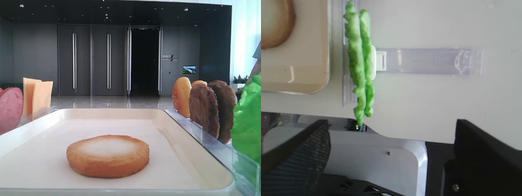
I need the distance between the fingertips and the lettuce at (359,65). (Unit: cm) 6.1 cm
